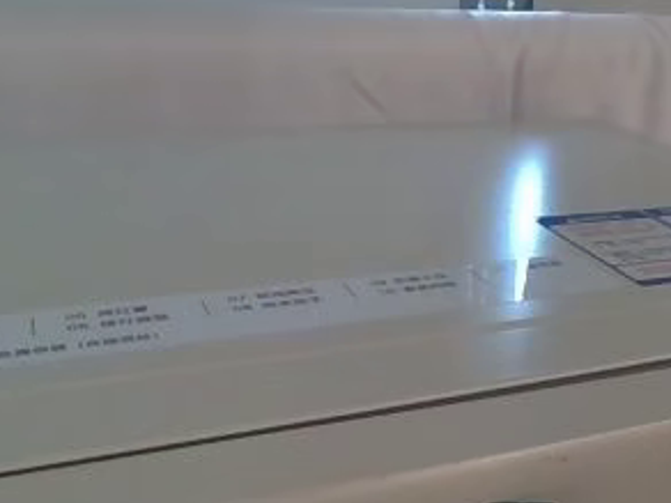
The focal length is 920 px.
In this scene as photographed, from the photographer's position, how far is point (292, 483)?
6.84 inches

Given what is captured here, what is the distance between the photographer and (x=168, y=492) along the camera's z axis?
0.17 meters

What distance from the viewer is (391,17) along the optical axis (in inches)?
19.10

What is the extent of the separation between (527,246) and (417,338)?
8.2 centimetres

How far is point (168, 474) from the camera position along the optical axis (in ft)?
0.58

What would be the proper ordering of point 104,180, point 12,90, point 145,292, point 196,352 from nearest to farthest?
1. point 196,352
2. point 145,292
3. point 104,180
4. point 12,90

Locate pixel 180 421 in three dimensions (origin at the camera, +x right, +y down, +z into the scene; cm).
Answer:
(-3.0, 3.3, 18.8)

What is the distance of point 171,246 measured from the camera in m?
0.28

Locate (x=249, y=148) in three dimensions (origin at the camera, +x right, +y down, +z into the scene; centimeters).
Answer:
(-3.7, -4.6, 41.2)

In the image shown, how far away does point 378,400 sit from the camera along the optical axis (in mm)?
191

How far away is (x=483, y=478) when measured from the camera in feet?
0.58

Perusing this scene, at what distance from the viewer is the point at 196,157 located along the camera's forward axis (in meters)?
0.39

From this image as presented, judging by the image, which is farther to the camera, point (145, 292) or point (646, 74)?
point (646, 74)

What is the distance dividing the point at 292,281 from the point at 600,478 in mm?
104

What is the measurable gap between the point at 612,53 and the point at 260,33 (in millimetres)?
206

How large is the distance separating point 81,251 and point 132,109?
186 millimetres

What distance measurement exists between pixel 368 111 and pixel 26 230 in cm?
23.0

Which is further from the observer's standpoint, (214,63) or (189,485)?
(214,63)

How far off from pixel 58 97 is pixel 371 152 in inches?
5.75

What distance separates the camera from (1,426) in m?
0.19

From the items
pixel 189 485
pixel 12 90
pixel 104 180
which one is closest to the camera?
pixel 189 485

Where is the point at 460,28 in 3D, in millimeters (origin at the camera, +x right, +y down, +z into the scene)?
(69, -122, 490)

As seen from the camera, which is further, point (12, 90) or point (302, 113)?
point (302, 113)
